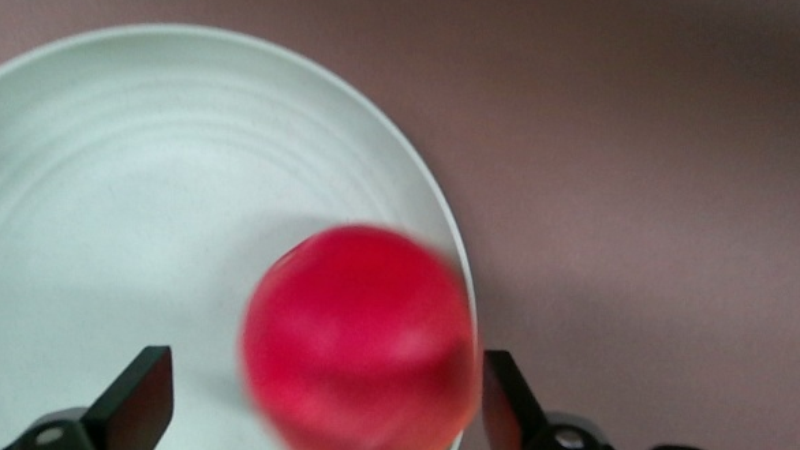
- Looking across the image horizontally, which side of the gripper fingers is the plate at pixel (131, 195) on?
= left
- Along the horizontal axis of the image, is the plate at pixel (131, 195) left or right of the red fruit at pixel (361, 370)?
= left
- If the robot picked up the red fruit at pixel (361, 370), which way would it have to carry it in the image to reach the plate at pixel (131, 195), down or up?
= up
